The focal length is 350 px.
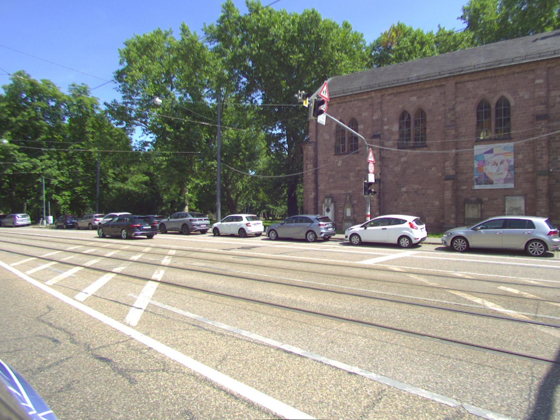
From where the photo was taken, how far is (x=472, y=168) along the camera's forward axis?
800 inches

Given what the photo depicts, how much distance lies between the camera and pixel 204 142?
39303mm

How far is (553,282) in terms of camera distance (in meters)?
7.40

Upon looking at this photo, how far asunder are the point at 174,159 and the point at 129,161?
514 cm

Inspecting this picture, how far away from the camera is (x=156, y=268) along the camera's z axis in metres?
10.2

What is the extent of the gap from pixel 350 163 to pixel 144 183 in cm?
4385

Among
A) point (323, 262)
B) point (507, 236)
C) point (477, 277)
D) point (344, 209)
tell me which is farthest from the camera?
point (344, 209)

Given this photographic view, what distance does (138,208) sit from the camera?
43.0 m

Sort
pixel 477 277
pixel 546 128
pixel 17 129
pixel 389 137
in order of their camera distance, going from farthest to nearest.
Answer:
1. pixel 17 129
2. pixel 389 137
3. pixel 546 128
4. pixel 477 277

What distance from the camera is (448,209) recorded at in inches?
803

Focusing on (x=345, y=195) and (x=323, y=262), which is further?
(x=345, y=195)

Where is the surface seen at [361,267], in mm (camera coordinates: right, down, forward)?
(2340, 1605, 9942)

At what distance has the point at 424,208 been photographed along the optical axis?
21781 mm

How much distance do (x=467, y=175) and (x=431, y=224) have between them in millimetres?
3536

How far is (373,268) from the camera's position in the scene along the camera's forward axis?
32.1 ft

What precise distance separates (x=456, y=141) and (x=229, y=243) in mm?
14890

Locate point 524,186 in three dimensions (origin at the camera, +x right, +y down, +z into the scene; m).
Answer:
(13.68, -1.26, 18.96)

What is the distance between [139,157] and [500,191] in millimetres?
34588

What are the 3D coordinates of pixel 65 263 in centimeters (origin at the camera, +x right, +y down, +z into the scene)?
(-689, 167, 1157)

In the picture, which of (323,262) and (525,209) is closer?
(323,262)

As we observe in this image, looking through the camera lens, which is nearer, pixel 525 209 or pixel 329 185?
pixel 525 209

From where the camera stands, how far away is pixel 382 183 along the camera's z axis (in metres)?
23.2

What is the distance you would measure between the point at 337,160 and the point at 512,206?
36.7 feet
